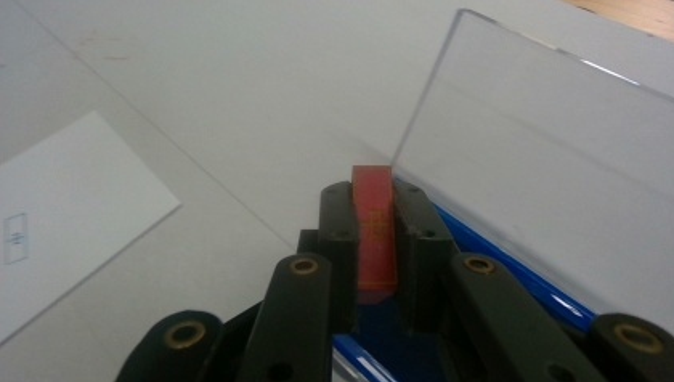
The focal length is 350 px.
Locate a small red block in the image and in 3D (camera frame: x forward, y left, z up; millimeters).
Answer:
(376, 228), at (93, -10, -10)

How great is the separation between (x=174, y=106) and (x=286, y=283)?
21.0cm

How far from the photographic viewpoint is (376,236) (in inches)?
3.63

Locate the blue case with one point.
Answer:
(531,281)

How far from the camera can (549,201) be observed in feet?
0.629

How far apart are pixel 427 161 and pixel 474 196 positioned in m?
0.033

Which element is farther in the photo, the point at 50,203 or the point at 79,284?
the point at 50,203

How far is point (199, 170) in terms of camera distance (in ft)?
0.682

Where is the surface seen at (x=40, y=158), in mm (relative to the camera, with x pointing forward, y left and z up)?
(215, 184, 20)

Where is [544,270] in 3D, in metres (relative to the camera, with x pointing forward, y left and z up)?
(0.173, -0.104, -0.040)

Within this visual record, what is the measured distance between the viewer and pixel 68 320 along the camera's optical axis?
0.166 metres

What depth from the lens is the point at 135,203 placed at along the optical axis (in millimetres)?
197

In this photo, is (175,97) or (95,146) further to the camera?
(175,97)

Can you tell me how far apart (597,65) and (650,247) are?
0.476 ft

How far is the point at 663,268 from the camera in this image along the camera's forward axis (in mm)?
172

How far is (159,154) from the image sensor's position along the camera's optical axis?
215 millimetres

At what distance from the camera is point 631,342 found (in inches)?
2.12

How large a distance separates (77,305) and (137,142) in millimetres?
101
